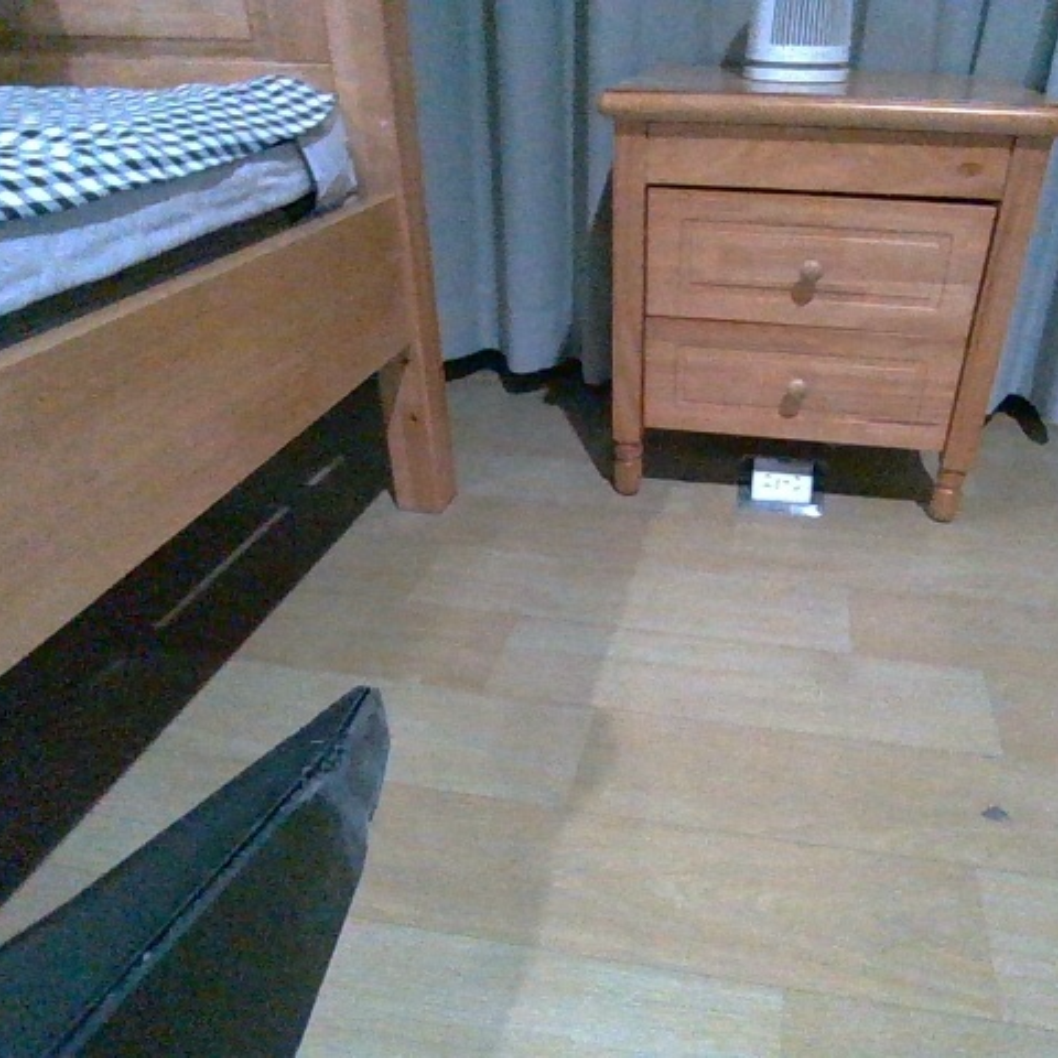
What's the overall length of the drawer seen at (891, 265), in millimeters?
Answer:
369 mm
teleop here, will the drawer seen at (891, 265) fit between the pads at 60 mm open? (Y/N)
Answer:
N
